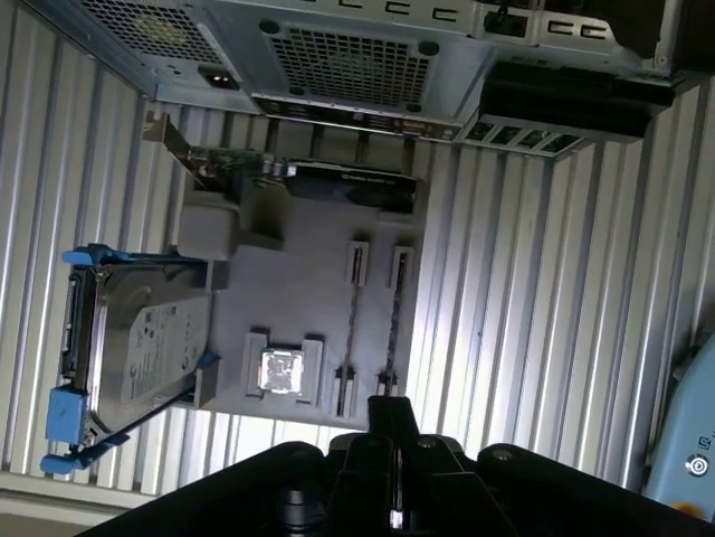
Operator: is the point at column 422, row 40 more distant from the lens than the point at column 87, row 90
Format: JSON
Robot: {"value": false}
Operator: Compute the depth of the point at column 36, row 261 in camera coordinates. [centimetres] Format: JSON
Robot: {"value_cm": 38.5}
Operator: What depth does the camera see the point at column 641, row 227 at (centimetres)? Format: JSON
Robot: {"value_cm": 37.1}
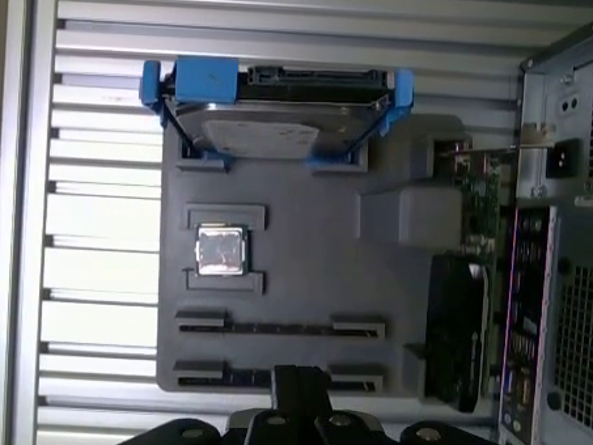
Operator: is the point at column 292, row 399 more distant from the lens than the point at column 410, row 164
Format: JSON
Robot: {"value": false}
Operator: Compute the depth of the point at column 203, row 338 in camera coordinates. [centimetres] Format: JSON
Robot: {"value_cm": 37.0}
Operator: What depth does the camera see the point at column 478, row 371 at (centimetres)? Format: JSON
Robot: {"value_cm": 31.1}
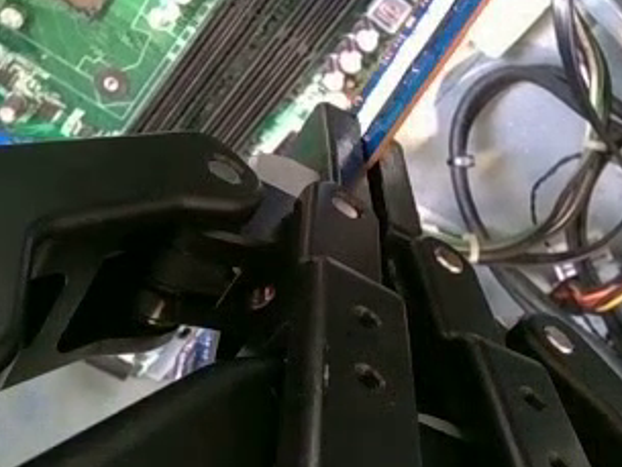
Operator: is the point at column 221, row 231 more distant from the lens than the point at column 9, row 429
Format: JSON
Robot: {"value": false}
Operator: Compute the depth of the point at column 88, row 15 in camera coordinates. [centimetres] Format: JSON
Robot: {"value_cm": 25.7}
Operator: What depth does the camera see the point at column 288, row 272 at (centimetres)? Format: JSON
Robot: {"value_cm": 10.6}
